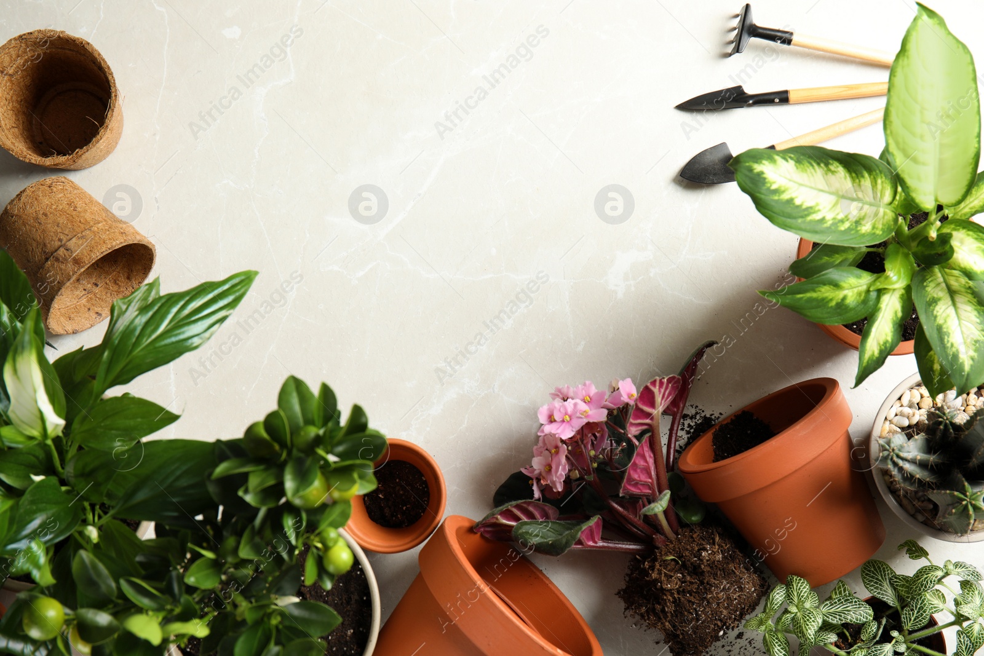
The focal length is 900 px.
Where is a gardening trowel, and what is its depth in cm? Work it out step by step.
Position in the image: (721, 152)
Opposite edges: (680, 176), (883, 113)
Size in the image = √((883 - 680)² + (176 - 113)²) = 213 px
Actual size ≈ 19.2 cm
Distance from the camera = focal length · actual size / size in the image = 900 · 19.2 / 213 = 81.1 cm
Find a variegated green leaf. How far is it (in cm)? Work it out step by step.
Position in the image: (821, 193)
Opposite edges: (730, 165), (898, 214)
Size in the image = √((898 - 730)² + (214 - 165)²) = 175 px
Actual size ≈ 11.3 cm
Distance from the camera = focal length · actual size / size in the image = 900 · 11.3 / 175 = 58.1 cm
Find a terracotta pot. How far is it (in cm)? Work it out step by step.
Position in the image: (795, 486)
Opposite edges: (752, 403), (842, 575)
Size in the image = √((842 - 752)² + (575 - 403)²) = 194 px
Actual size ≈ 15.3 cm
Distance from the camera = focal length · actual size / size in the image = 900 · 15.3 / 194 = 71.0 cm
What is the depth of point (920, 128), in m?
0.57
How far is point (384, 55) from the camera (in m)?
0.83
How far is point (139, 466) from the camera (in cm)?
52.7
